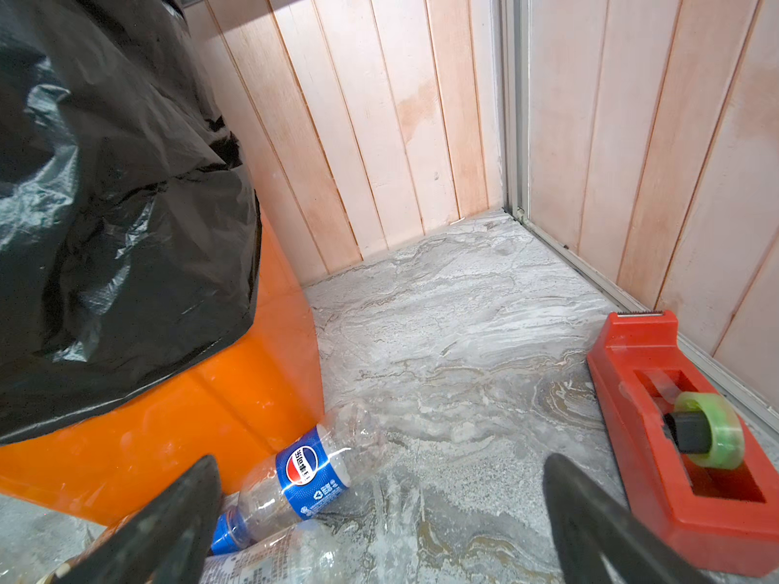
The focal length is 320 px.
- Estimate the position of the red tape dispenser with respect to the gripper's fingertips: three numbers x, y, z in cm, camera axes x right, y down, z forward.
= (20.1, 0.5, 15.6)
